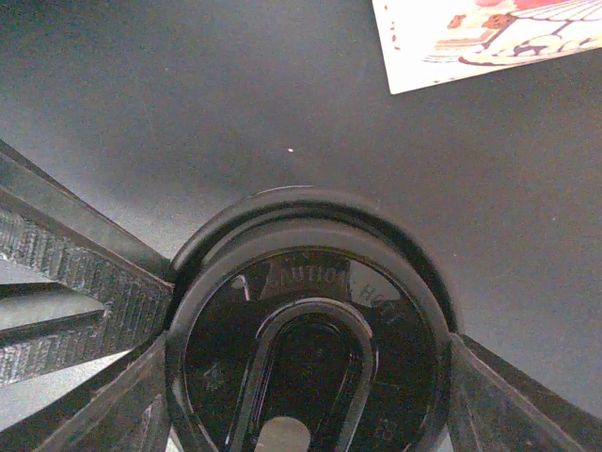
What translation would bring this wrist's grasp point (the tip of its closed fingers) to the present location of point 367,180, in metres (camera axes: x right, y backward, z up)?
(0.034, -0.100, 0.058)

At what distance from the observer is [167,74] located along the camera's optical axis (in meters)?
0.20

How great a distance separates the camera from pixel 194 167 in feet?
0.65

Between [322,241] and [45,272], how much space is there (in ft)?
0.20

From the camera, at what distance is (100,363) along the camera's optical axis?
0.20 meters

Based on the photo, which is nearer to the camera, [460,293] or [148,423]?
[148,423]

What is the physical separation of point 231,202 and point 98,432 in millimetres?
143

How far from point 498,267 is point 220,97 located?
0.17 m

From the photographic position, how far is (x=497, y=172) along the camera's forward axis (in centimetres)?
19.4

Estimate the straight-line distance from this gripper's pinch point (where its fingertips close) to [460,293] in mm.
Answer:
128

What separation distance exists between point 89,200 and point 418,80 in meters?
0.19

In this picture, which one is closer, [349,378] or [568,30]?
[349,378]

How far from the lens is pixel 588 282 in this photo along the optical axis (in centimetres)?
19.1

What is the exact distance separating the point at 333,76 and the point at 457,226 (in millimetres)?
104

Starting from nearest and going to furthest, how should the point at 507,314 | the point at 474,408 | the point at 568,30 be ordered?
1. the point at 474,408
2. the point at 568,30
3. the point at 507,314

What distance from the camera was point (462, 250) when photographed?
0.19 meters

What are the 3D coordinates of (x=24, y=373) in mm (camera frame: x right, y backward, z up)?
(-59, -78, -31)

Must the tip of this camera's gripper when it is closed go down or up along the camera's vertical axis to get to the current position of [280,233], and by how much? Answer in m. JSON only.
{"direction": "up", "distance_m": 0.032}

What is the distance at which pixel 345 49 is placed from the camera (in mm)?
199

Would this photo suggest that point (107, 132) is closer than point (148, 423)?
No

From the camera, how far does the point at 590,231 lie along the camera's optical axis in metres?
0.19

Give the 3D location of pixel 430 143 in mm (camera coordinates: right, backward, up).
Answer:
(71, -196, 45)

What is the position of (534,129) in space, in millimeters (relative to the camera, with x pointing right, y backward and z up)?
(127, -194, 52)

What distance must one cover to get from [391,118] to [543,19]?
83 millimetres

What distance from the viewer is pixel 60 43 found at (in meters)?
0.20

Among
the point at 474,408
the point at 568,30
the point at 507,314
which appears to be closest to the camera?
the point at 474,408

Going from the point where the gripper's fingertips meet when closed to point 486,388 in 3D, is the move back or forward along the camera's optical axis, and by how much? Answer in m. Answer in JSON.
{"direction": "back", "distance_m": 0.024}
